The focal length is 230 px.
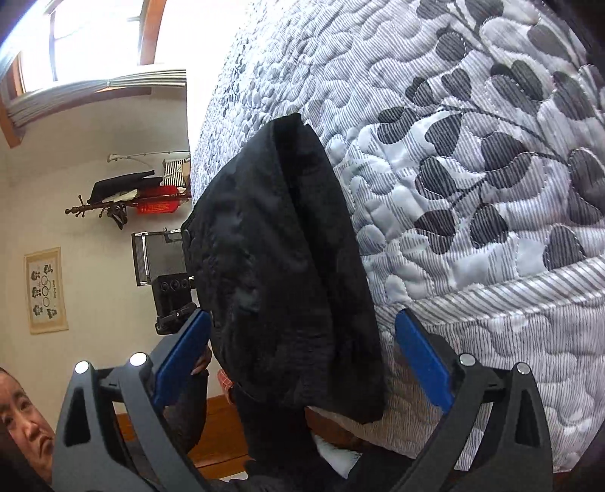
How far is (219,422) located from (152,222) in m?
2.156

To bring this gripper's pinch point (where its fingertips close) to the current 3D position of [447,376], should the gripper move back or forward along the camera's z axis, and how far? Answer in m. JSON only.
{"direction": "back", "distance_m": 0.068}

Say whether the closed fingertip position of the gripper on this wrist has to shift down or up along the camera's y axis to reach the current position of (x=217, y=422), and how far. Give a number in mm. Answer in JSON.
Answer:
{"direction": "down", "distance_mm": 1636}

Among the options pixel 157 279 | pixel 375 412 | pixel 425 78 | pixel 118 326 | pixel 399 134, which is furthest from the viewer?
pixel 118 326

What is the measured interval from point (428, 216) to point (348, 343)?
0.282 feet

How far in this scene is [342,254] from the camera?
0.123 m

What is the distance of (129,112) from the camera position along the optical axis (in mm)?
1558

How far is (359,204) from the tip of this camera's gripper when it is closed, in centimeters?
7.1

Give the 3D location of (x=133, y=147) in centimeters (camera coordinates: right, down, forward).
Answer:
(-198.2, -116.8, 197.0)

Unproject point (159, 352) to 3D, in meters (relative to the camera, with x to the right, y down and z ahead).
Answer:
(-0.058, 0.042, 0.073)

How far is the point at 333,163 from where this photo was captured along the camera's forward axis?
0.148 metres

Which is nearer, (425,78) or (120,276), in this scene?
(425,78)

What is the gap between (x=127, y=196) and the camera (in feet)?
5.460

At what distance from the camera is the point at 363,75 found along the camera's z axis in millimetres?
106

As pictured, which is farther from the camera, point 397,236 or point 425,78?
point 397,236

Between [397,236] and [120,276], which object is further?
[120,276]

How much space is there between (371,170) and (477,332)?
0.347 ft

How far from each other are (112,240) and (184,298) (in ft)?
7.198

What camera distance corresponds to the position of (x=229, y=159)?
36.5 cm

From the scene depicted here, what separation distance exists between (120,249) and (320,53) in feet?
8.332

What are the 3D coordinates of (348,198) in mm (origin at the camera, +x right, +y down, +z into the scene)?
(28, -31, 143)

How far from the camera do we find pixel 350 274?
0.123 m

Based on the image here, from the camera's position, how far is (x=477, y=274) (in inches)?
3.40

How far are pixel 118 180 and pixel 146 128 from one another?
769 mm

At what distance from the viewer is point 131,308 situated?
1786mm

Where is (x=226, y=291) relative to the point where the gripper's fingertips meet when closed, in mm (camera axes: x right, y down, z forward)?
(-53, -7, 21)

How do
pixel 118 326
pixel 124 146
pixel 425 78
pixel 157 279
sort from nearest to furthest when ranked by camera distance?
1. pixel 425 78
2. pixel 157 279
3. pixel 118 326
4. pixel 124 146
